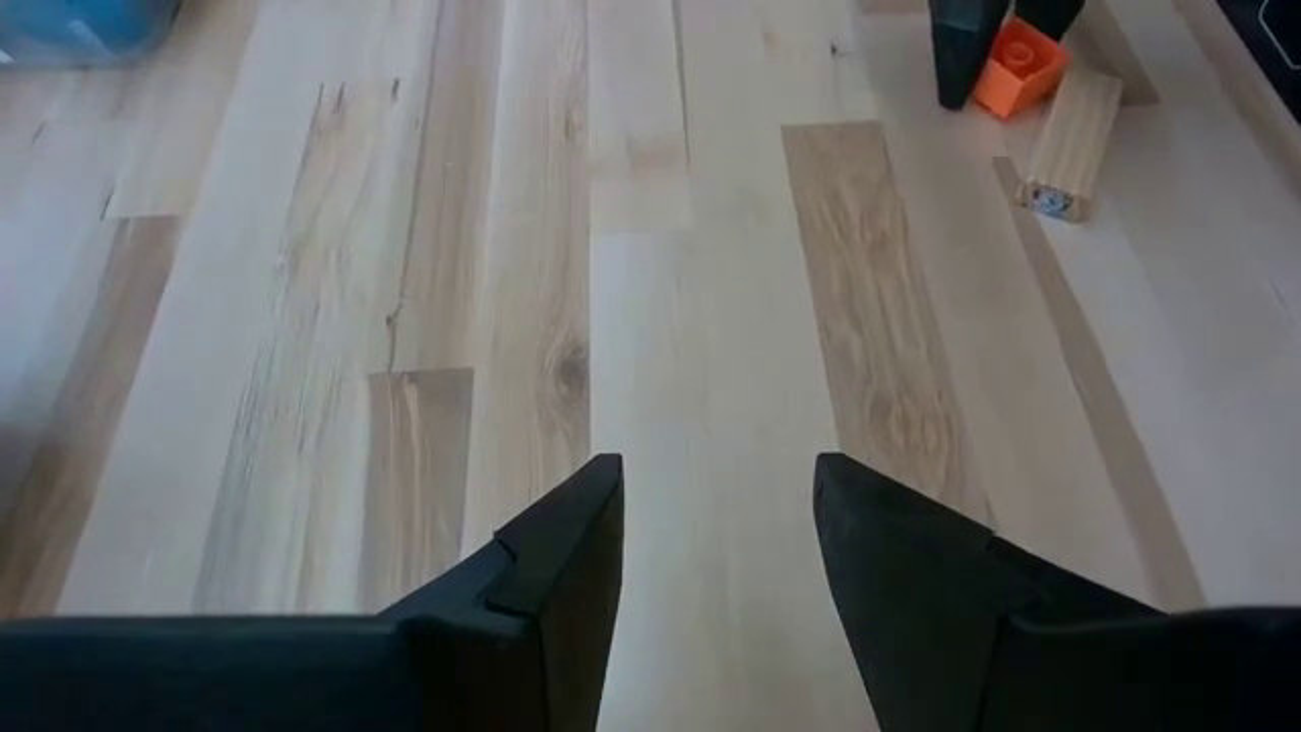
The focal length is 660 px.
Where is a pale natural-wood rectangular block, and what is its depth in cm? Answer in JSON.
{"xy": [1054, 194], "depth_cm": 26.6}
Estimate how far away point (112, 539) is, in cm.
22.0
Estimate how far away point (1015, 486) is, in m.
0.223
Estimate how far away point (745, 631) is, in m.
0.204
